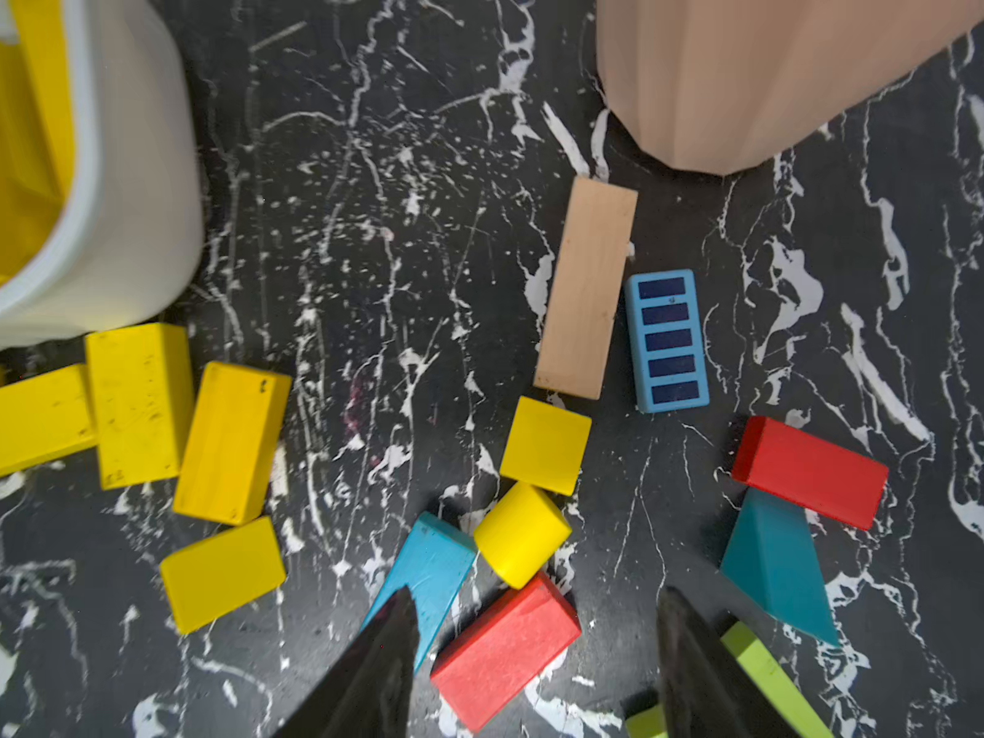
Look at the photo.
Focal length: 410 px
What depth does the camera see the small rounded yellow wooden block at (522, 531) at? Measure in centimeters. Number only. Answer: 16.4
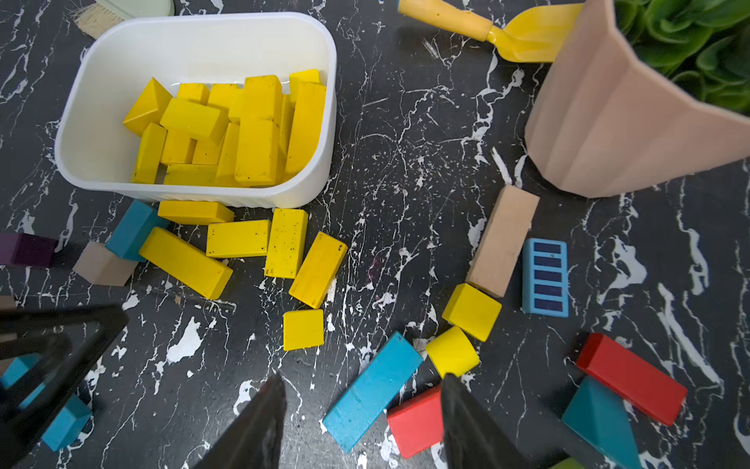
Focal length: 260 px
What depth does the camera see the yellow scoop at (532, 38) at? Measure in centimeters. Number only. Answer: 26.7
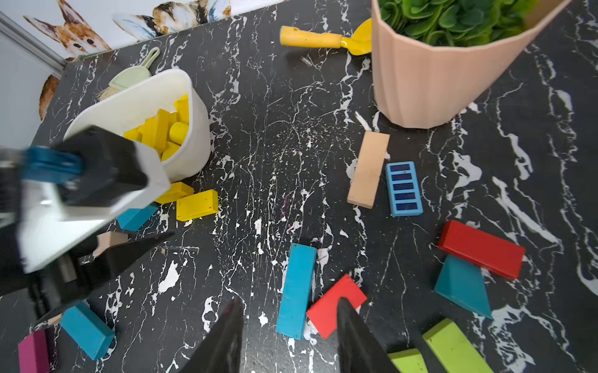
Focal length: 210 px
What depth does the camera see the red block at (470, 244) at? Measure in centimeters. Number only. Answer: 20.4
